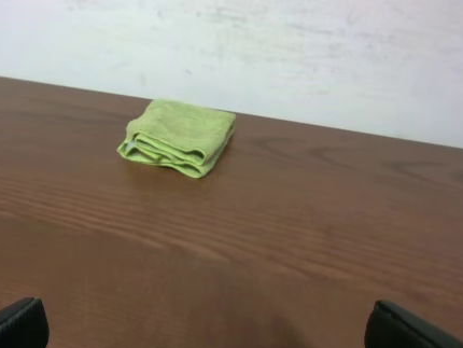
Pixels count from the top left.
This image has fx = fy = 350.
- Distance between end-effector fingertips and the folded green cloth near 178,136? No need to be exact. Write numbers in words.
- fifteen inches
